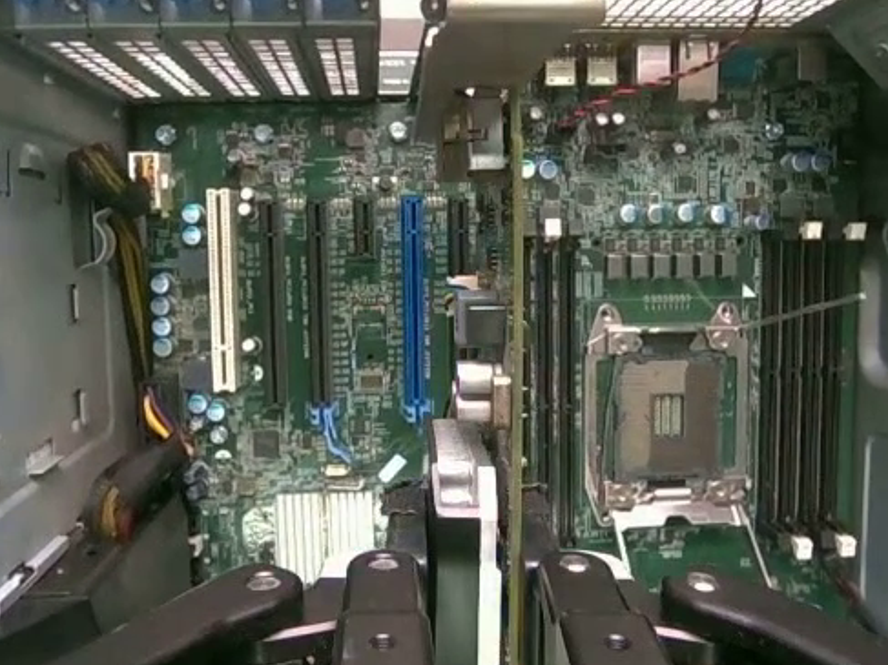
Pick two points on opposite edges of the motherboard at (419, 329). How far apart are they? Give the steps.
Real span ≈ 31.1 cm
Edges: (152, 329), (846, 329)
Apparent span = 846 - 152 = 694 px
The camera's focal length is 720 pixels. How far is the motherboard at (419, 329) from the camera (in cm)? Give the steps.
Depth = focal length × real span / apparent span = 720 × 31.1 / 694 = 32.3 cm
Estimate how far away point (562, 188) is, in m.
0.32
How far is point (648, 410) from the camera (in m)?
0.33
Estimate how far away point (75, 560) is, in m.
0.23
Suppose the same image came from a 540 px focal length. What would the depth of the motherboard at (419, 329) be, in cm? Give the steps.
Depth = focal length × real span / apparent span = 540 × 31.1 / 694 = 24.2 cm
